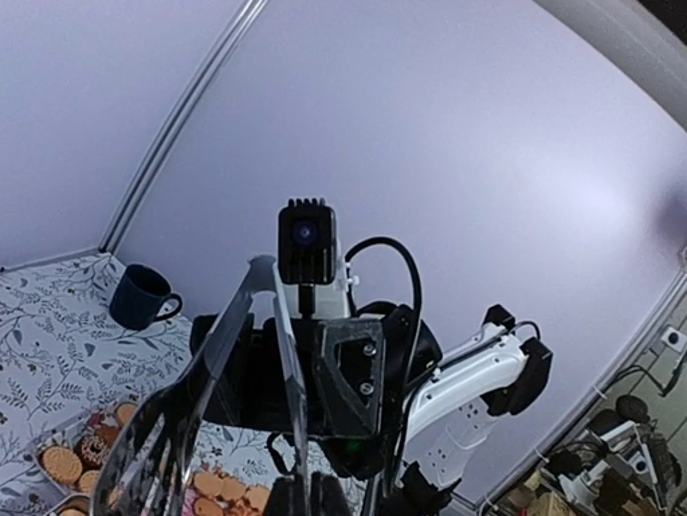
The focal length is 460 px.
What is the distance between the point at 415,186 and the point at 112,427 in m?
0.640

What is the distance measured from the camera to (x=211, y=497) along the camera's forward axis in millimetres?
513

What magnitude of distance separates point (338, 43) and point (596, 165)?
21.47 inches

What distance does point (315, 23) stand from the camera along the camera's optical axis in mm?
816

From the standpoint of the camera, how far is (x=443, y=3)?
77.6cm

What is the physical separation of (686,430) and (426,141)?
180.52 inches

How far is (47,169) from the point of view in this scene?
60.1 cm

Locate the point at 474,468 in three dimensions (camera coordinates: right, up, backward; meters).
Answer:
(0.290, -0.451, -0.896)

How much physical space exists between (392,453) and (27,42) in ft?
1.995

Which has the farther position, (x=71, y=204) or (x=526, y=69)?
(x=526, y=69)

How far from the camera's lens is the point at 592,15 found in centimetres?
87.4

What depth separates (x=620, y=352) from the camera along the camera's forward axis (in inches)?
31.89

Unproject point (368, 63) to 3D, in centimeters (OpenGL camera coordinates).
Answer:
(5.1, 36.6, -81.3)

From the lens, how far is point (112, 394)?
56.5 cm

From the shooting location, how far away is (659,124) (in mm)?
744

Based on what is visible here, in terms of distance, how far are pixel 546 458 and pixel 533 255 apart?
0.441 m

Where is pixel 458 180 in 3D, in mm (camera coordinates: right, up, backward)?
(212, 141, -818)

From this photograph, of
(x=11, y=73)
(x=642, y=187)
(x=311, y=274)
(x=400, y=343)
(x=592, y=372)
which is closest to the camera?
(x=311, y=274)

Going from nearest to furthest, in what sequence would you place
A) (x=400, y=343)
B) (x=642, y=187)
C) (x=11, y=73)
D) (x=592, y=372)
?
1. (x=400, y=343)
2. (x=11, y=73)
3. (x=642, y=187)
4. (x=592, y=372)

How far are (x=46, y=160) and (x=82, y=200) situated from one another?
0.166 meters

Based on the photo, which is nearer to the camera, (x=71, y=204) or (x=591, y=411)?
(x=71, y=204)

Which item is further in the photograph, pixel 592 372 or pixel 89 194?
pixel 592 372

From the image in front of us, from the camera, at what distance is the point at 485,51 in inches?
30.69
